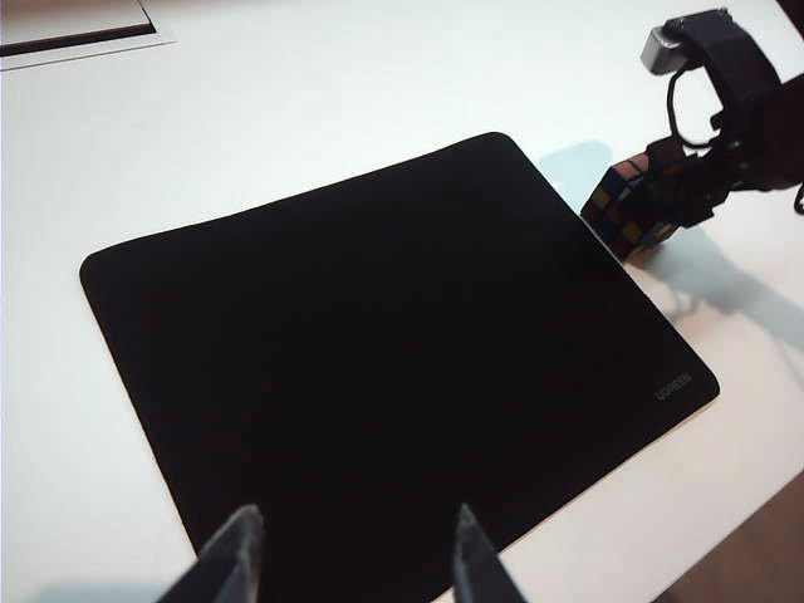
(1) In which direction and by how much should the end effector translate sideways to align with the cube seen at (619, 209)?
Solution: right 6.7 inches
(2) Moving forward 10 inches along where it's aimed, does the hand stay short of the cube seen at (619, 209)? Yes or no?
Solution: yes
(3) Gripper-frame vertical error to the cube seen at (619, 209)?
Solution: down 2.9 inches
